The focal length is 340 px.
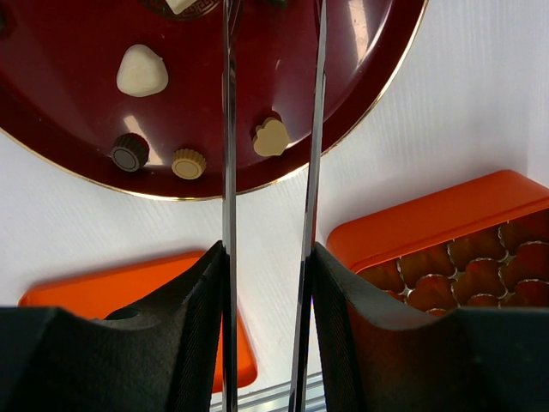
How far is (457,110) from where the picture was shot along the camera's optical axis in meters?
0.261

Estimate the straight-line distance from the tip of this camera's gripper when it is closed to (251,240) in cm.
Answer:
15.0

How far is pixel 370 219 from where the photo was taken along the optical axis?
0.958ft

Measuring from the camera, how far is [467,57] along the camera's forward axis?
0.797 ft

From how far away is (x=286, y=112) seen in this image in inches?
9.65

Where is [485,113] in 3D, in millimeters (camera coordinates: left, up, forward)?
(-167, 75, 265)

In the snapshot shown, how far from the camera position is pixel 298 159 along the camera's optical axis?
0.246 m

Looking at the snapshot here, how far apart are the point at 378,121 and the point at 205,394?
0.227 m

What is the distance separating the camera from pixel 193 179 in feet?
0.832

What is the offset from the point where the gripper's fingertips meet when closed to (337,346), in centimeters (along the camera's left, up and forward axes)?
(-1.9, -1.6, -6.6)

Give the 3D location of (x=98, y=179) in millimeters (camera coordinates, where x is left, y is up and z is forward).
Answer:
(122, 19, 231)

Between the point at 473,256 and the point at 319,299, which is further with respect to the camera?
the point at 473,256

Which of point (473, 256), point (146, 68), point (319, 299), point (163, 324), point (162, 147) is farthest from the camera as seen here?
point (473, 256)

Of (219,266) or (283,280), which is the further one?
(283,280)

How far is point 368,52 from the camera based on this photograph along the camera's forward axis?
23.0 cm

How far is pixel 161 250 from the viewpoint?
0.294 meters

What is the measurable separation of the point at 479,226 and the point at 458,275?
0.051m

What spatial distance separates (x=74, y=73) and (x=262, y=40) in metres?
0.126

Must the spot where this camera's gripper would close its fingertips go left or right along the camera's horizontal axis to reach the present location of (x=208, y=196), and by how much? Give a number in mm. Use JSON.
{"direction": "left", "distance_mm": 45}

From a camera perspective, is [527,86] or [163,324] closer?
[163,324]

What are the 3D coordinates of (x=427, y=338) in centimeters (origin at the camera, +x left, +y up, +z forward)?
(-1.9, -1.7, 4.2)

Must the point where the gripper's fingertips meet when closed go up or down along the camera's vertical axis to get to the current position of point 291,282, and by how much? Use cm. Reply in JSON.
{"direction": "down", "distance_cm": 5.4}

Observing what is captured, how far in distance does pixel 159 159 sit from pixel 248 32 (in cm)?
11.0

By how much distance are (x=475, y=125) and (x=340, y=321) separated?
25.4 cm

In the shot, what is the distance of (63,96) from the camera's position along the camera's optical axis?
0.225 m

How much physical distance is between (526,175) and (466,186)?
2.40 inches

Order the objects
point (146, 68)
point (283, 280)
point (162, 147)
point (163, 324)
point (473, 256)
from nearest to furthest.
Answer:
1. point (163, 324)
2. point (146, 68)
3. point (162, 147)
4. point (473, 256)
5. point (283, 280)
